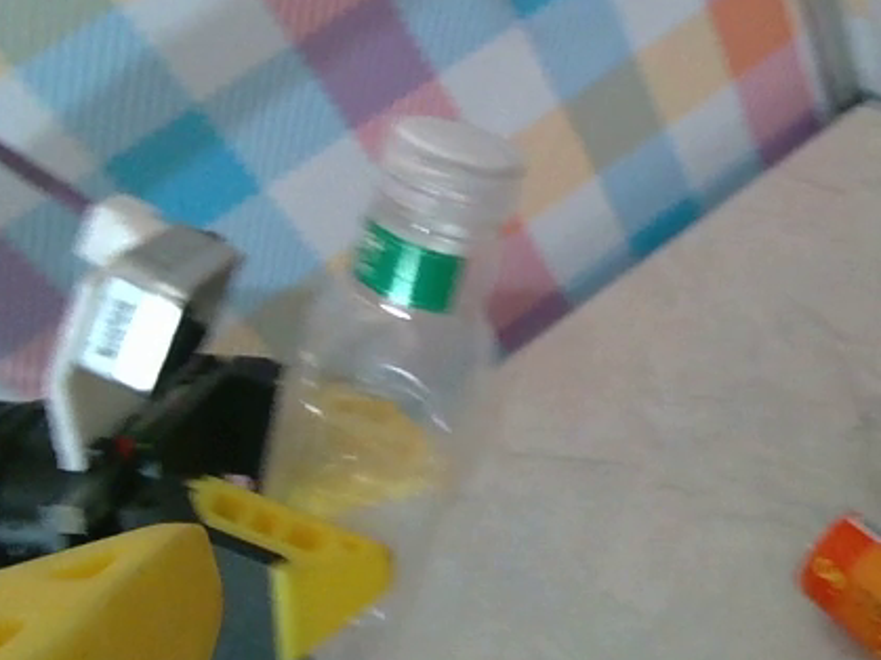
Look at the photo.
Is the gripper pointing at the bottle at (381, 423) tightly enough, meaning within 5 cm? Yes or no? No.
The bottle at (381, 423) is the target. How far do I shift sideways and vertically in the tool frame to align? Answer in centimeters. Left by 5.3 cm and down by 8.2 cm.
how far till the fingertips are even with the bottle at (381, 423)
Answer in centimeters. 13.1 cm.
